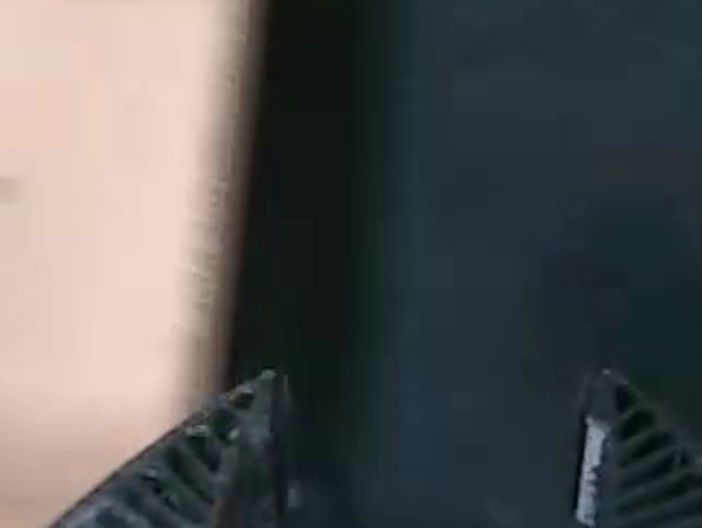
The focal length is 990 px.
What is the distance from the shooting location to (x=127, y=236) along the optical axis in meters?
0.22

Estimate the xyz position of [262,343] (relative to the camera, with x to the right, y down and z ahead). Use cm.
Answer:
(-1.9, 1.7, 21.3)

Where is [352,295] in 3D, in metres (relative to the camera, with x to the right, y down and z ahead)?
(0.000, 0.007, 0.214)

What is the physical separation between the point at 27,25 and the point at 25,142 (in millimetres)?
27

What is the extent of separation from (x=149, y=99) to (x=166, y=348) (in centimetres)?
5.5

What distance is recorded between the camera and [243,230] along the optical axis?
21.7 centimetres

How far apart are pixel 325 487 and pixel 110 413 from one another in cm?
4.9

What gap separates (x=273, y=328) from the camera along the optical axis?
213mm

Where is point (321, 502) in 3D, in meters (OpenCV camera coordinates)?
(-0.006, 0.050, 0.208)

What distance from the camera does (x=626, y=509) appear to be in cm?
10.5

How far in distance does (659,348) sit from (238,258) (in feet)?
0.30

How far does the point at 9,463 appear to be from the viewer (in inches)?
8.35

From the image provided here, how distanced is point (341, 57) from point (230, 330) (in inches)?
2.57

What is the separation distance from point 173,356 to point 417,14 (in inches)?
3.65

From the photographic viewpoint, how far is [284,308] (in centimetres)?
21.4

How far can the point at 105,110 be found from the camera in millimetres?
221

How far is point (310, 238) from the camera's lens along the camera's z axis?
216 mm

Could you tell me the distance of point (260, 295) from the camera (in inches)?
8.44
